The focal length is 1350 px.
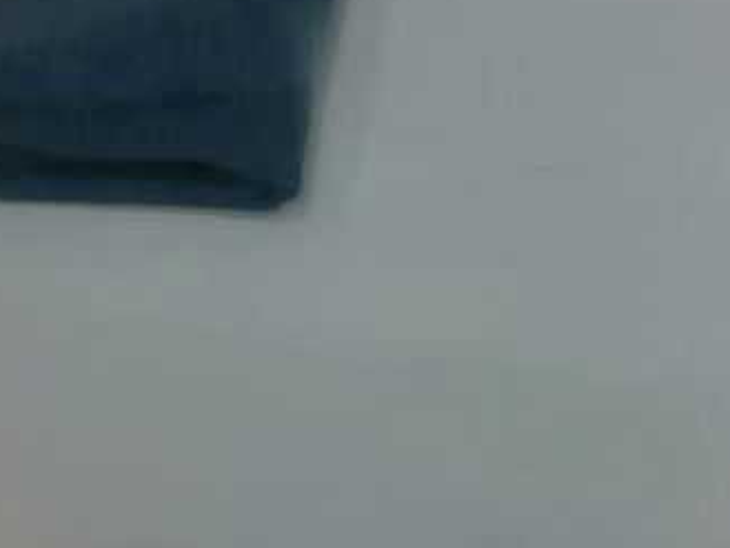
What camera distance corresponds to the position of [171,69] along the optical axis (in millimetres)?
519

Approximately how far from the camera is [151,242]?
1.692 ft

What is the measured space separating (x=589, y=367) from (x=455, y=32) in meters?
0.171

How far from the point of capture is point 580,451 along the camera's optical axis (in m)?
0.459

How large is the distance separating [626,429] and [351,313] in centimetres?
10.7

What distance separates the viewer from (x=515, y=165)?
0.532 m

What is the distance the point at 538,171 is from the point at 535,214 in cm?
2.1

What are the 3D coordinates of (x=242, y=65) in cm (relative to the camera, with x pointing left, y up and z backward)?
(4.6, 7.9, -51.7)

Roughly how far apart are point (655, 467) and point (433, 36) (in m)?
0.215

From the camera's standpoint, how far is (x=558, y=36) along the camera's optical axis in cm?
57.1

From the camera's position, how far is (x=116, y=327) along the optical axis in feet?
1.622

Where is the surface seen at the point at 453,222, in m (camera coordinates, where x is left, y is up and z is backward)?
(-0.034, 0.020, -0.517)

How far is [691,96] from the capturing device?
0.550m

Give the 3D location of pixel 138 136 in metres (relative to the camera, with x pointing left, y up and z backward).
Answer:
(0.086, 0.052, -0.513)

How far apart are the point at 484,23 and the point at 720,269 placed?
0.500 ft

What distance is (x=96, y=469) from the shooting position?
1.516ft

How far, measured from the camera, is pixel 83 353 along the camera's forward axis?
48.9cm

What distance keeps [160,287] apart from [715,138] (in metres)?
0.224
